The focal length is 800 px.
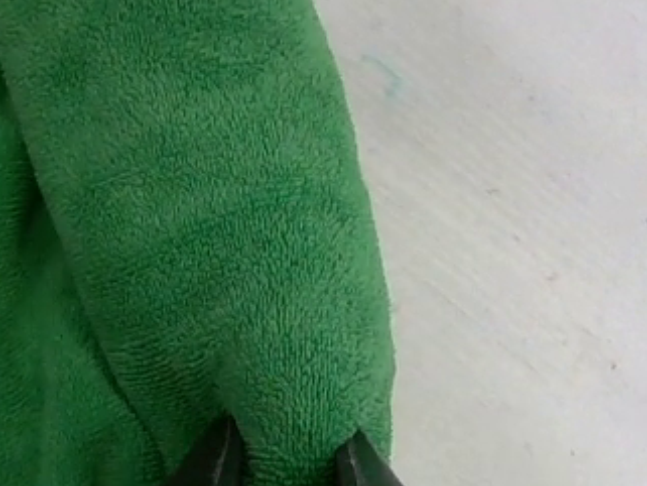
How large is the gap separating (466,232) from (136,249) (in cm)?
11.0

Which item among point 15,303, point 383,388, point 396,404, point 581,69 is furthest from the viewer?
point 581,69

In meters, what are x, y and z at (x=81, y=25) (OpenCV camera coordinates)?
(-0.045, -0.040, 0.151)

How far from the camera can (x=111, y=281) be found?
5.58 inches

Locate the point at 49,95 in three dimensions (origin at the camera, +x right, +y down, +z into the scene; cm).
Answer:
(-5.2, -2.7, 15.1)

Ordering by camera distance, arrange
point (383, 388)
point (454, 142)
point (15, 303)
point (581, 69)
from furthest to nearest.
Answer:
point (581, 69)
point (454, 142)
point (15, 303)
point (383, 388)

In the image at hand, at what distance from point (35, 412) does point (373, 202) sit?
101mm

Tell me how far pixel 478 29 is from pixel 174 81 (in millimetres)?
123

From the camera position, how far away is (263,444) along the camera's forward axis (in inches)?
4.94

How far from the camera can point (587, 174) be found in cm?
24.6

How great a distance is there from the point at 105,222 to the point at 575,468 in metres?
0.148

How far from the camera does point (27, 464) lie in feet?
0.509

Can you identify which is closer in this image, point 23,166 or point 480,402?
point 23,166

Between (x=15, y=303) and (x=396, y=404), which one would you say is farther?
(x=396, y=404)

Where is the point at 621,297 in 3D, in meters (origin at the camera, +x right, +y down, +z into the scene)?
(0.089, 0.017, 0.239)

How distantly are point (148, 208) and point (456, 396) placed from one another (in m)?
0.105

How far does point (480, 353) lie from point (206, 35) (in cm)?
11.3

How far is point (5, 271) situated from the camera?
165 mm

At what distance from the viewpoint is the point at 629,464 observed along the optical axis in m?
0.225

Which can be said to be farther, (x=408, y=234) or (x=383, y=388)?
(x=408, y=234)

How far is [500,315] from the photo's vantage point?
0.220 meters

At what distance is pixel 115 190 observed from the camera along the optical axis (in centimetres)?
14.4

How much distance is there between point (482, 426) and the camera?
20.9cm
